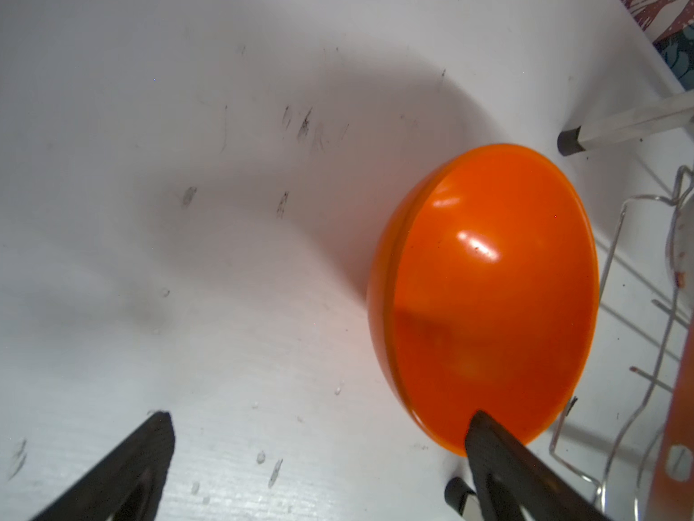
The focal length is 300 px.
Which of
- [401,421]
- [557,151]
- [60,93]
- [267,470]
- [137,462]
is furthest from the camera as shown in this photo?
[557,151]

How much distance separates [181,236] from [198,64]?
67 mm

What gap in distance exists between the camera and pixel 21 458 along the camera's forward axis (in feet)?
0.33

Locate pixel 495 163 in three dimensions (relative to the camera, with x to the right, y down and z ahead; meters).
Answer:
(0.056, -0.035, 0.122)

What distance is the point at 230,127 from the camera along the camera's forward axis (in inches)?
4.93

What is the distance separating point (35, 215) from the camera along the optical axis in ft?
0.32

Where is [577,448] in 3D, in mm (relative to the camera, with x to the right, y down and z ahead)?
(171, 131, 249)

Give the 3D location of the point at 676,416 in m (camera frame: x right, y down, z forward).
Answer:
(0.133, 0.059, 0.139)

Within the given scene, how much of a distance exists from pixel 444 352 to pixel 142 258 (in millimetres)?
143

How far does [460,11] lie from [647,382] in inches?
12.68

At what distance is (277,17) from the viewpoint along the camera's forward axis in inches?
5.20

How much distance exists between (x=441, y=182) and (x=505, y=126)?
12.8cm

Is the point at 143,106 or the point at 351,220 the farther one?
the point at 351,220

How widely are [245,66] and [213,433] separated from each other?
5.92 inches

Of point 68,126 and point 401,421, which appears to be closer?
point 68,126

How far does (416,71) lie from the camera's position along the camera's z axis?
168mm

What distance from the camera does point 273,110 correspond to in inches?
5.26

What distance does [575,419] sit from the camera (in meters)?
0.25

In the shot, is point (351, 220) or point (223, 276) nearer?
point (223, 276)

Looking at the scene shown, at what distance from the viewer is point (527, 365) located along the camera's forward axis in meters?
0.15

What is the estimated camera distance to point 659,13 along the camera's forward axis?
28.7 cm

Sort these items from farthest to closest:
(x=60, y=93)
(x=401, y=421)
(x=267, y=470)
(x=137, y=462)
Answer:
(x=401, y=421), (x=267, y=470), (x=60, y=93), (x=137, y=462)

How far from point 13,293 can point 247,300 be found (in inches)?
3.20
